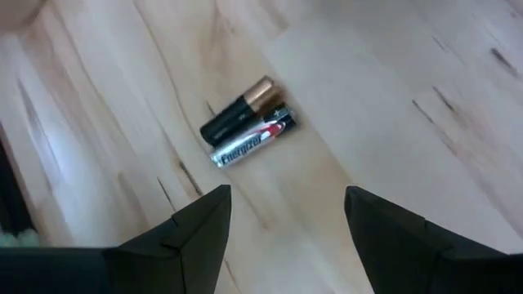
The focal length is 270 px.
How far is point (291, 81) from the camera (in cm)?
14.0
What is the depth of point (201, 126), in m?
0.158
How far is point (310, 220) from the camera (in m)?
0.135
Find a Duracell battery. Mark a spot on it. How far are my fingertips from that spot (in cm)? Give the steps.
Where the fingertips would meet: at (288, 195), depth ≈ 11.0 cm
Duracell battery: at (237, 117), depth ≈ 13.7 cm
Forward = object depth − fingertip depth = 13.7 − 11.0 = 2.7 cm
Right of the fingertips ≈ -2.4 cm
Down from the fingertips ≈ -3.6 cm
Total distance = √(forward² + right² + down²) = √(2.7² + (-2.4)² + (-3.6)²) = 5.1 cm
